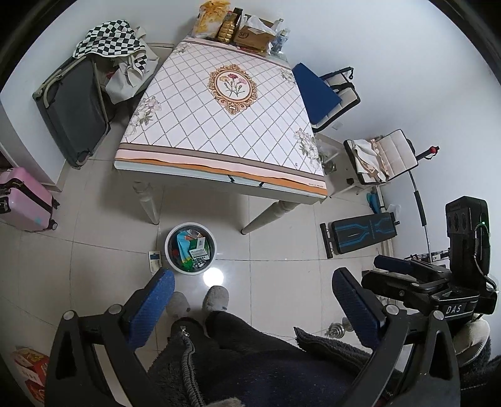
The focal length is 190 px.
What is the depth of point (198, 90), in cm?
58.1
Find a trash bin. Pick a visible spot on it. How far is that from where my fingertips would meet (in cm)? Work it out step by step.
Where the fingertips would meet: pixel (252, 262), depth ~ 13.1 cm
Trash bin: pixel (191, 248), depth ~ 86.3 cm
Forward = object depth - fingertip depth = 86.3 - 13.1 = 73.2 cm
Right of the fingertips ~ -29.0 cm
Down from the fingertips ~ 13.4 cm
Straight-line distance = sqrt(forward**2 + right**2 + down**2) = sqrt(73.2**2 + (-29.0)**2 + 13.4**2) = 79.9 cm
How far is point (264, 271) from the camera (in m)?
1.22
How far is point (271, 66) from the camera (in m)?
0.85
